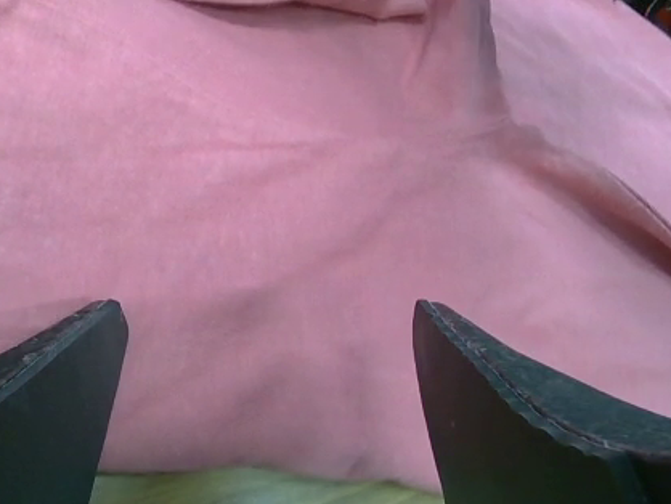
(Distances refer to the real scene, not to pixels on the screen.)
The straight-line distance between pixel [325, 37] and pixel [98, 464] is 16.3 centimeters.
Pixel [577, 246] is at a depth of 28.7 centimeters.
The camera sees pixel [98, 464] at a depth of 14.0 centimeters.
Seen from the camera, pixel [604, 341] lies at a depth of 27.8 centimeters.
